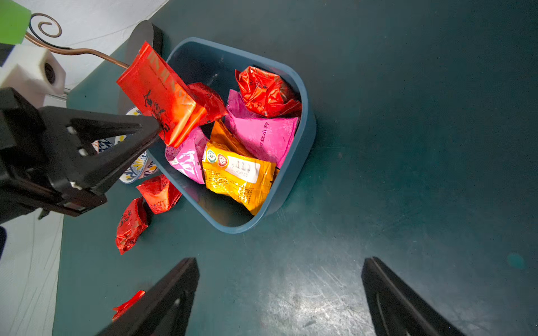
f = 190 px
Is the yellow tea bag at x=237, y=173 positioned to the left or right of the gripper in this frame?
left

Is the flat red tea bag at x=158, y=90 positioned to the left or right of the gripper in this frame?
left

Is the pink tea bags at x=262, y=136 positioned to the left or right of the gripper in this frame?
left

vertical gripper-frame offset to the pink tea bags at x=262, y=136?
up: 22 mm

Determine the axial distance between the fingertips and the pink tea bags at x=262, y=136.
136 mm

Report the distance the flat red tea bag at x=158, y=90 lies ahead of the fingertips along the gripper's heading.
133 mm

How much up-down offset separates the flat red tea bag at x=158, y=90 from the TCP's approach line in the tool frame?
up: 67 mm

